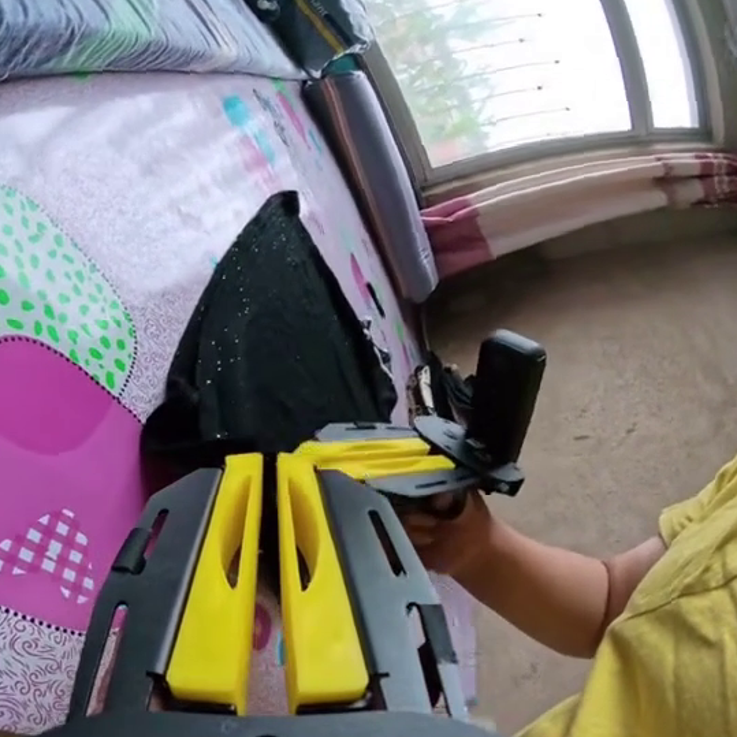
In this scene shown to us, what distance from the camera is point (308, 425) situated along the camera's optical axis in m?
0.455

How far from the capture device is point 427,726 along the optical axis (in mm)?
42

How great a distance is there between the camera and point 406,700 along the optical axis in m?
0.050

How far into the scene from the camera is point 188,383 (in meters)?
0.259

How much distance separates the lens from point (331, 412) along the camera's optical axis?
54.3 cm

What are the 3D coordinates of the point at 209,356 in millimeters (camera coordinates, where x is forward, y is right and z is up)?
(299, -127, 14)

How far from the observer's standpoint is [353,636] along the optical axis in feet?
0.202

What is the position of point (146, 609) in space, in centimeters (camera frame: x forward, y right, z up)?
(5.6, -4.2, -4.6)

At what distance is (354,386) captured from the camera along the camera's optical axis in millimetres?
693

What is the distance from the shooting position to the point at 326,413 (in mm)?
523

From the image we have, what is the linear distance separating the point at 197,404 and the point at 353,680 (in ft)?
0.759

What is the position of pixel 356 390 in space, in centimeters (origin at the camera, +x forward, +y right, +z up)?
(69.6, -2.2, -3.8)

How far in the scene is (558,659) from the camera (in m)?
1.057
